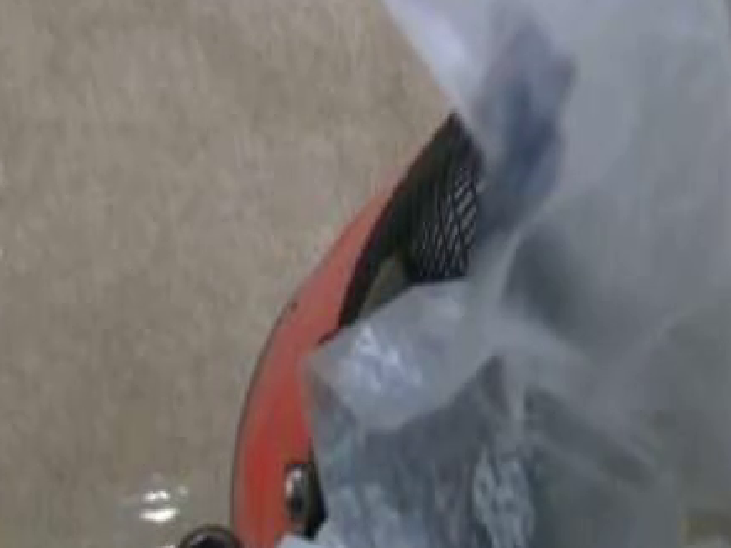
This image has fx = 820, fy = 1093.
Point (163, 463) — depth? (Unit: cm)
Answer:
Around 47.1 cm
Work out how far point (163, 463) is from point (284, 31). (Unit: cm)
Answer:
Around 28.5 cm
How far is point (175, 414) from point (190, 22)? (Unit: cm)
Answer:
Around 24.1 cm
what is distance of point (175, 414) to the camera
(Unit: cm)
Answer:
Around 48.6 cm
Is it more than 70 cm from the camera to point (22, 325)?
Answer:
No
how far is it point (21, 370) to point (22, 325)
(Unit: cm)
Answer:
Around 2.2 cm
